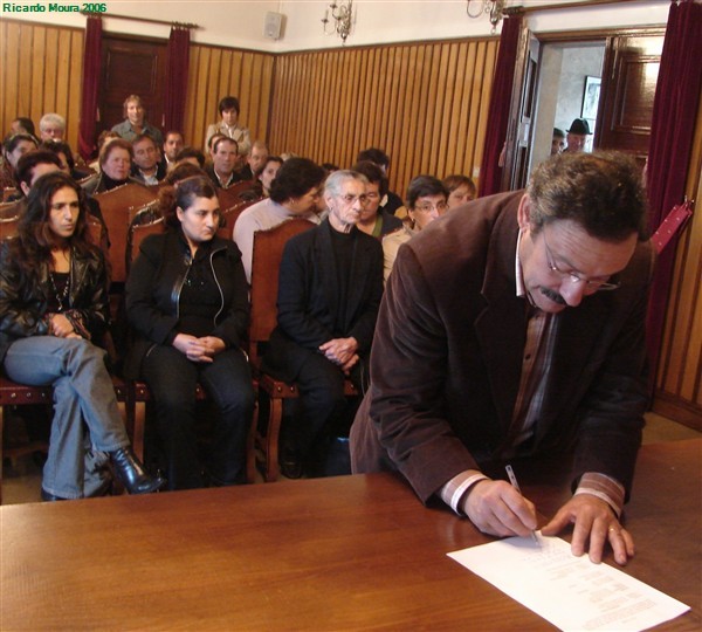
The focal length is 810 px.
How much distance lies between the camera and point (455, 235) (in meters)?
1.64

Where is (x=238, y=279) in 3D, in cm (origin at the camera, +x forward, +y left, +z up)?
(371, 52, 17)

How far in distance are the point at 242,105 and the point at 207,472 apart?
8577mm

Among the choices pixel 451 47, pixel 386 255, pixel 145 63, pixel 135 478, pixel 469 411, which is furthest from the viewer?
pixel 145 63

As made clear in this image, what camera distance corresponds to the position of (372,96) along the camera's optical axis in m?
9.16

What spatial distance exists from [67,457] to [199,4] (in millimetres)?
8929

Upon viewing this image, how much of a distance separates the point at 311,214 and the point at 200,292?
4.56 ft

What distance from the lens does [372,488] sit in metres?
1.59

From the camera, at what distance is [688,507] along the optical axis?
1656mm

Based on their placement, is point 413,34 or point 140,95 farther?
point 140,95

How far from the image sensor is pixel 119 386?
11.0 feet

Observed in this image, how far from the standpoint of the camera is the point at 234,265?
3730 mm

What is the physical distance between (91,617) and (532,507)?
81 cm

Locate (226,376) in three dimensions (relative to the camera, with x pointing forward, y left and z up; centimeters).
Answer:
(343, 53, -26)

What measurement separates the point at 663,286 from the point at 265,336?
2.91 m

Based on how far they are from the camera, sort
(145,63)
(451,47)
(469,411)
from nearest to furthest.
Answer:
(469,411) → (451,47) → (145,63)

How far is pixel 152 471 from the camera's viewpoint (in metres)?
3.55

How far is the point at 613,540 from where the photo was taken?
57.4 inches

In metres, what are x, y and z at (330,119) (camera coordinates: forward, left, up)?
(9.98, 0.25, 2.43)

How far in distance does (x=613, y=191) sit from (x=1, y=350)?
259 cm

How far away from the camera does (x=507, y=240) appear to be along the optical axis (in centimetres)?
160

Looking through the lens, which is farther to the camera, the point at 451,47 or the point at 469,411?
the point at 451,47

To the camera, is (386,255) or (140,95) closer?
(386,255)
